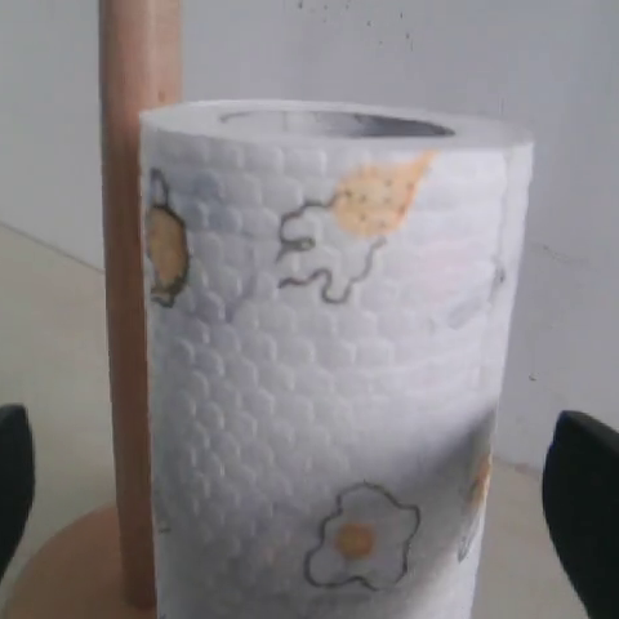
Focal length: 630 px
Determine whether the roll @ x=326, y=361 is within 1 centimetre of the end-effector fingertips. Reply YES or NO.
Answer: NO
